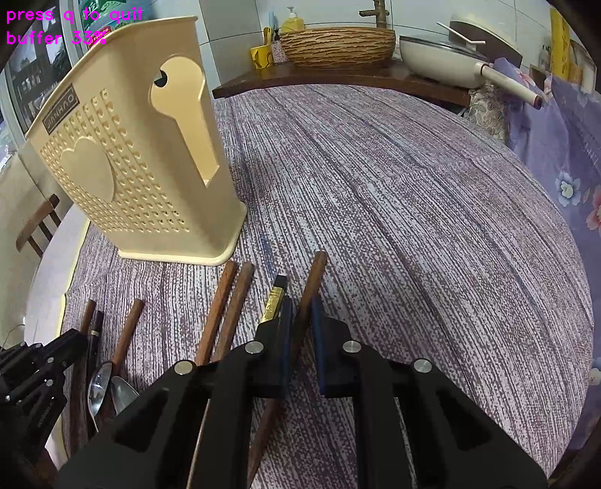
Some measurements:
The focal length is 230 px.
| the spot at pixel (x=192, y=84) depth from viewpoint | 99 millimeters |
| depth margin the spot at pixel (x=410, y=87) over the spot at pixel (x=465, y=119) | 175 millimeters |
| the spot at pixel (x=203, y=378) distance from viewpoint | 61 millimeters |
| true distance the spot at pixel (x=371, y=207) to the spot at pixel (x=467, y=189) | 107 millimeters |
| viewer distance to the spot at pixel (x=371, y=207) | 172 millimeters |
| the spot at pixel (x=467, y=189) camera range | 174 millimeters |
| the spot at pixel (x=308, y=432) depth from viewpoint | 87 millimeters |
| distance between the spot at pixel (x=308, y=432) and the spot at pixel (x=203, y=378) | 66 millimeters |
